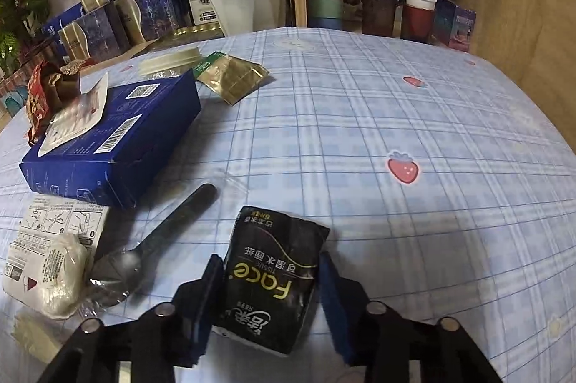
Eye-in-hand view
How far off is the gold foil sachet at pixel (234, 75) from whoever took this picture? (in inches) Answer: about 9 inches
the black tissue pack at pixel (274, 277) broader than 0.99 inches Answer: yes
Which is further into the scene, the tabletop at pixel (416, 106) or the cream round lid at pixel (172, 60)? Answer: the cream round lid
Report the depth value at the black tissue pack at pixel (274, 277). (in inches) Answer: about 4 inches
